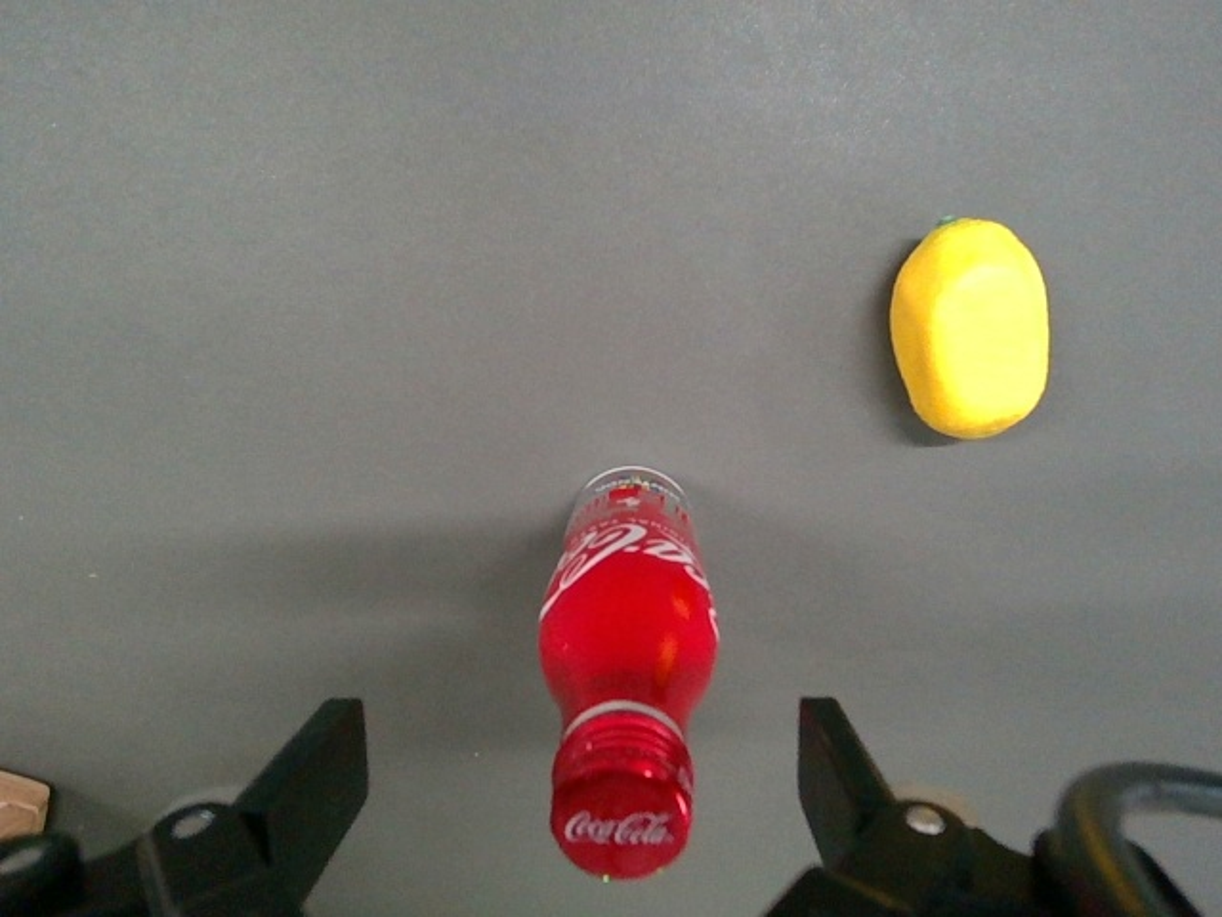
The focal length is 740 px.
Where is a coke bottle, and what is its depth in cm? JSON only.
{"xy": [625, 619], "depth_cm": 18.2}
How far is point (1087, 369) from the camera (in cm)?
30.4
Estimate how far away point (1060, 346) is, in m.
0.30
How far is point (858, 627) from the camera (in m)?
0.33
